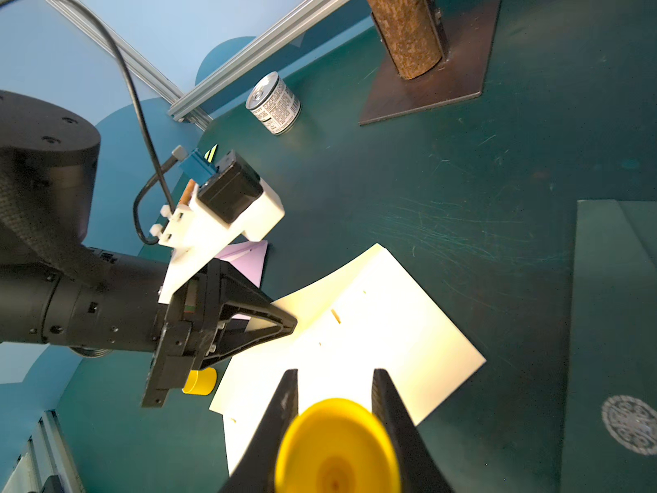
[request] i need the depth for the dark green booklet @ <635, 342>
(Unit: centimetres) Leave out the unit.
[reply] 14.4
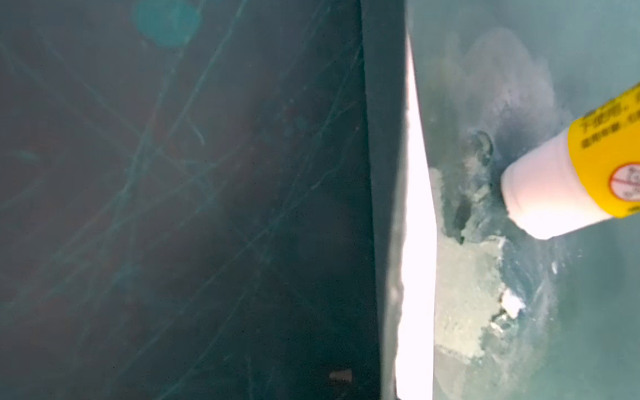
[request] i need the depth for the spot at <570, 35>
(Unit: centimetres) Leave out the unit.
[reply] 10.9
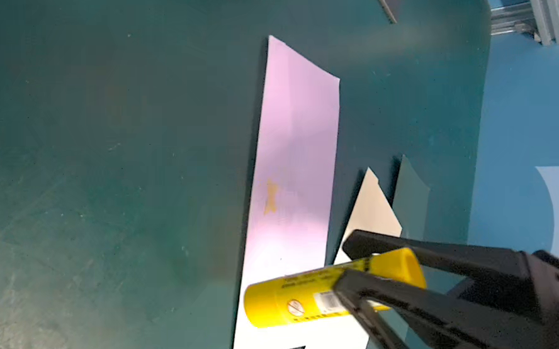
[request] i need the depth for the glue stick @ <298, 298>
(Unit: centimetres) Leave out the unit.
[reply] 24.3
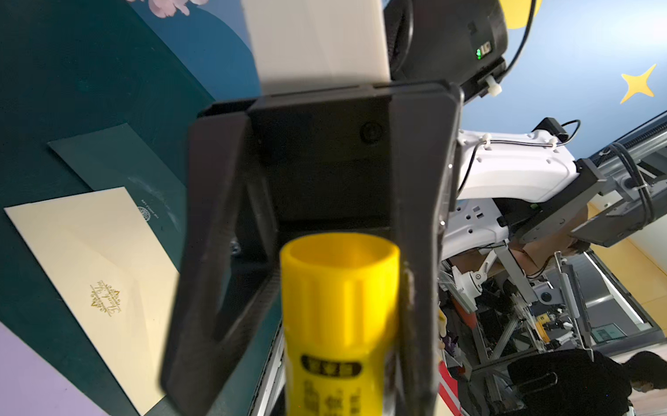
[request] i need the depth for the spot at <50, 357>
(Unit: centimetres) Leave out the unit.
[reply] 24.8
